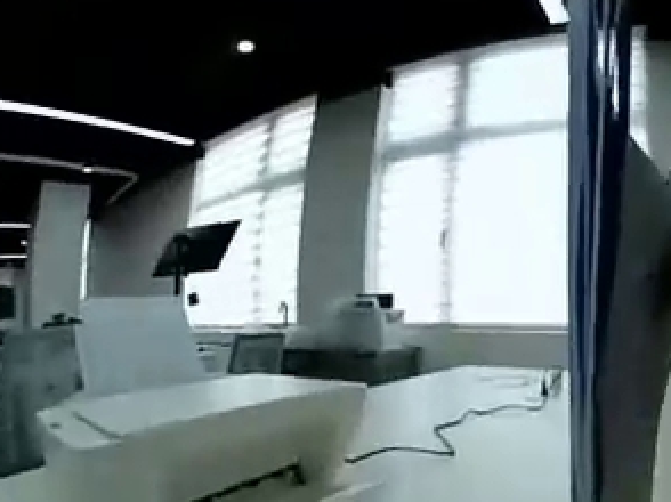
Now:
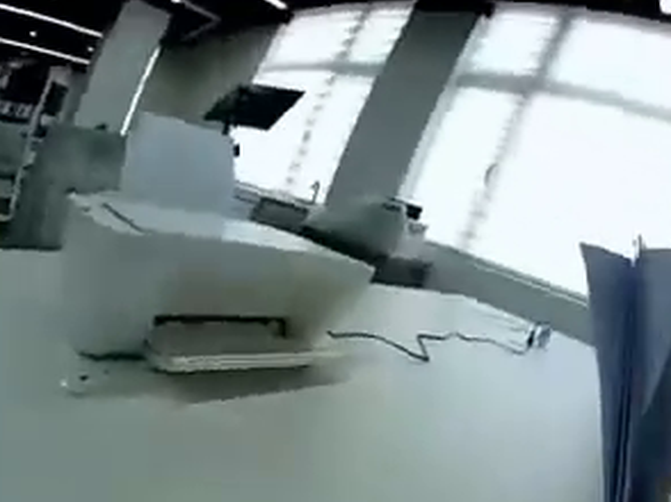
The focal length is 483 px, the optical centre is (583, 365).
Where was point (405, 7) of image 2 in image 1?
[308, 105]
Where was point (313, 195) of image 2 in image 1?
[284, 316]
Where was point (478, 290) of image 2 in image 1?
[475, 356]
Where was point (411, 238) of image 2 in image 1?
[392, 328]
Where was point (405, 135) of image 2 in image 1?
[351, 229]
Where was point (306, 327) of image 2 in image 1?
[322, 465]
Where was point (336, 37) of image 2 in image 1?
[253, 156]
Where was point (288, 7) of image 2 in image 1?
[198, 142]
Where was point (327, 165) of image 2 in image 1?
[286, 283]
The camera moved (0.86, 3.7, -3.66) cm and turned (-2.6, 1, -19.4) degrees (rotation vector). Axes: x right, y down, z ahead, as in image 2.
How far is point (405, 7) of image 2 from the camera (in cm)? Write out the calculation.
Same point in image 1: (308, 105)
Lens distortion: too large to triangulate
Estimated depth ≈ 267.1 cm
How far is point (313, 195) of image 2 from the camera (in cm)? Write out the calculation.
Same point in image 1: (284, 316)
Lens distortion: too large to triangulate
Estimated depth ≈ 281.4 cm
